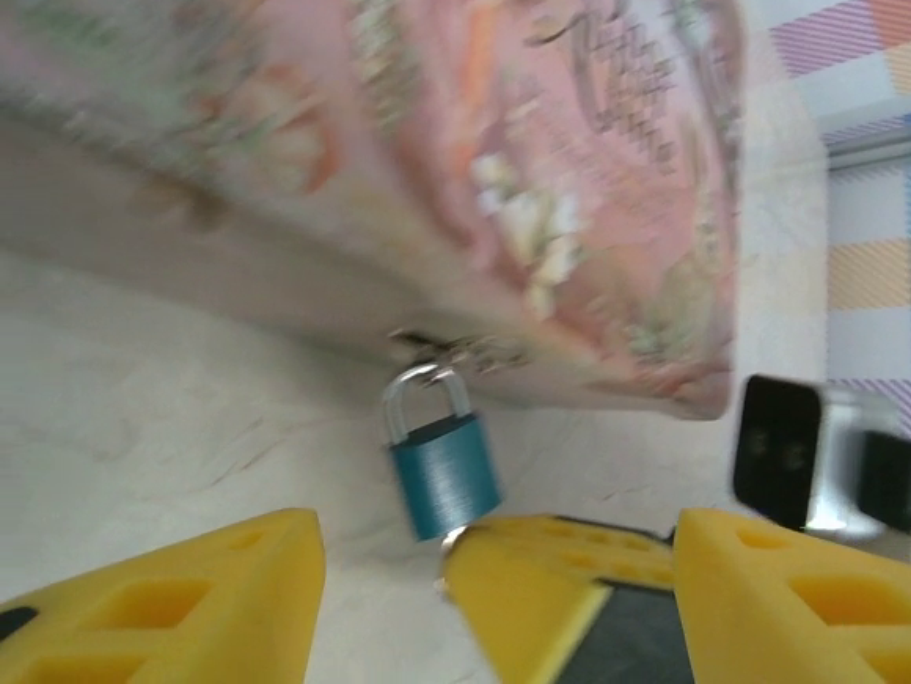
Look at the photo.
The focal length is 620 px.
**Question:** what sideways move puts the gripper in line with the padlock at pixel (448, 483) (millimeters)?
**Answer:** 12 mm left

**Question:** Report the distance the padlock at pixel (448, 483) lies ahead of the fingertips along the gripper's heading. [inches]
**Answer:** 1.8 in

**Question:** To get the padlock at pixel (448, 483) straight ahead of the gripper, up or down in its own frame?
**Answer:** down

